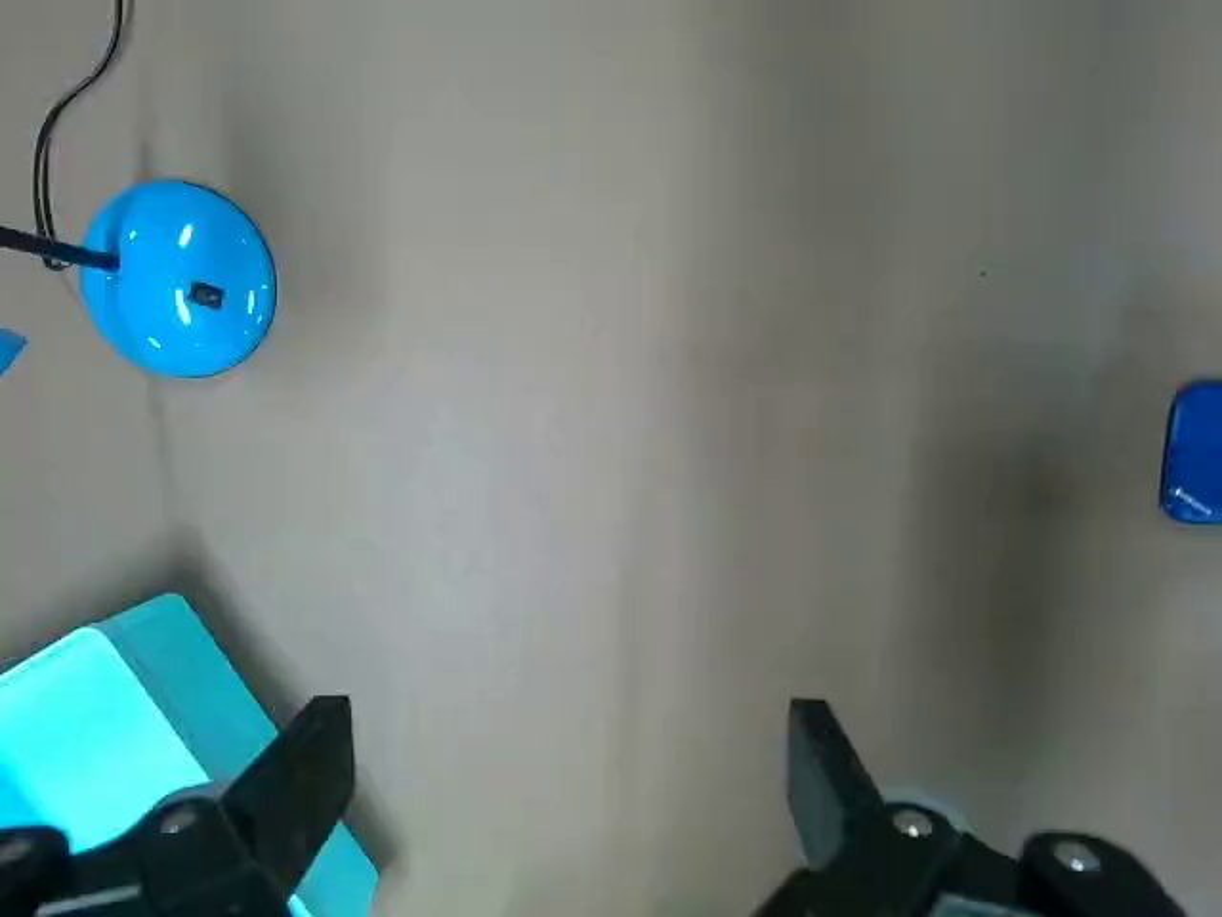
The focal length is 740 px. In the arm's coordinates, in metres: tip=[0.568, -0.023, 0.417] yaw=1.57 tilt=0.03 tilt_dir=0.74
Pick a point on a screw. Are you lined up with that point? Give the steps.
Screw: at (1075, 854)
Going straight down, the gripper lands at: (601, 452)
Offset right in the image ~ 0.064 m
Offset up in the image ~ 0.014 m (measured in the arm's xy plane; from this camera angle, the point appears below the landing spot)
Image right, in the arm's axes = (cos(yaw), sin(yaw)) = (cos(1.57), sin(1.57)) = (0.001, 1.000)
Image up, in the arm's axes = (-sin(yaw), cos(yaw)) = (-1.000, 0.001)
Move = offset right * image right + offset up * image up = 0.064 * (0.001, 1.000) + 0.014 * (-1.000, 0.001) = (-0.014, 0.064) m
New position = tip + move = (0.568, -0.023) + (-0.014, 0.064) = (0.554, 0.041) m
Distance to move = sqrt((-0.014)**2 + 0.064**2) = 0.066 m
Lined up (within 0.02 m)? 0.066 >= 0.02, so no
